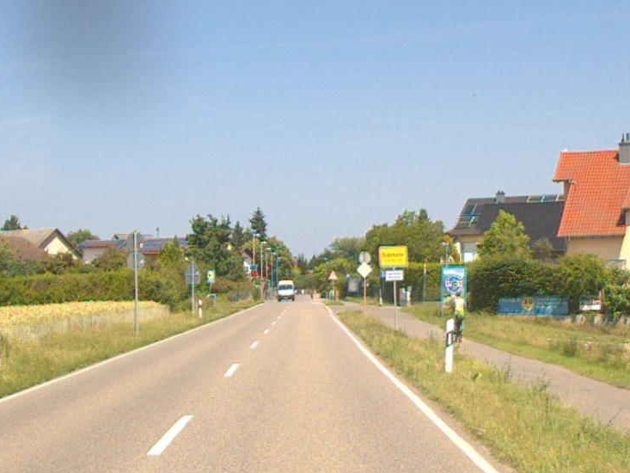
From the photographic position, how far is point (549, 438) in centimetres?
1306

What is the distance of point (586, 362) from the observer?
113 ft

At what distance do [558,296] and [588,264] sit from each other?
2428 mm

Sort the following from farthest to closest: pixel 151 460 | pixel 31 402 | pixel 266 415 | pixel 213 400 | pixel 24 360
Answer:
pixel 24 360
pixel 31 402
pixel 213 400
pixel 266 415
pixel 151 460

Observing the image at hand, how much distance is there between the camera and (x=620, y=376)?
96.4ft

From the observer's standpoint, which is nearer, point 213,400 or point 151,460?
point 151,460

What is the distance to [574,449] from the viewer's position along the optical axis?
38.8ft

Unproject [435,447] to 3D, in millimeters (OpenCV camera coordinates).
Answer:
(1177, 1962, 13489)

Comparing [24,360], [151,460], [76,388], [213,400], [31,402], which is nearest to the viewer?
[151,460]

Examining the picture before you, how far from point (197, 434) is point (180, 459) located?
6.91ft

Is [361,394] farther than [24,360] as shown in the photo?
No

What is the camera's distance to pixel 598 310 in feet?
244

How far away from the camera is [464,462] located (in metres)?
12.2

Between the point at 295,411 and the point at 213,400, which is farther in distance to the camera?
the point at 213,400

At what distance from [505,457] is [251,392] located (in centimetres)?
837

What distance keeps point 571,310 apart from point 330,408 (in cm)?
5878

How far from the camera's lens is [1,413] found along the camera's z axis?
18.1 meters

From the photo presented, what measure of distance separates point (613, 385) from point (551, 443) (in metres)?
15.4

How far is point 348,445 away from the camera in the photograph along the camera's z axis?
13576mm

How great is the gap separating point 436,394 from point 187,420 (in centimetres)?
467

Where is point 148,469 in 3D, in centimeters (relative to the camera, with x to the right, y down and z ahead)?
(-140, 187, 1164)

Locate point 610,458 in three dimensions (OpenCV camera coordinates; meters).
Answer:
(2.47, 1.77, 11.49)

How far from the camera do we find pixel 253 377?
23.7 meters
